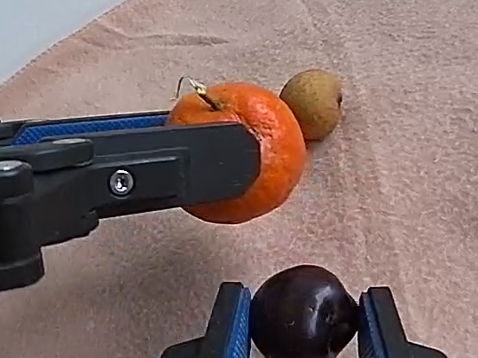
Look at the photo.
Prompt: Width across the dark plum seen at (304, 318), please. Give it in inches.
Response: Approx. 0.9 inches

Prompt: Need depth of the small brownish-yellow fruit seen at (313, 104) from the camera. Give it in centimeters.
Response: Approx. 20.0 centimeters

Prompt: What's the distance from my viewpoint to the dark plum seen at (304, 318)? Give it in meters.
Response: Approx. 0.112 meters

